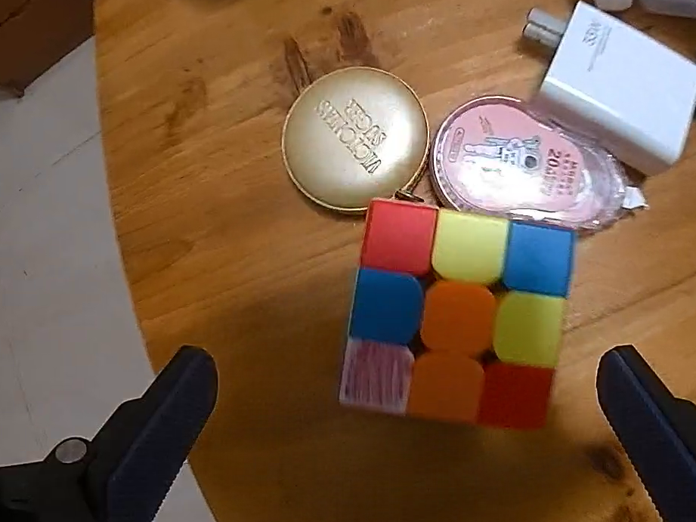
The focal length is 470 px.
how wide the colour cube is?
5.3 centimetres
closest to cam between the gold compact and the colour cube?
The colour cube
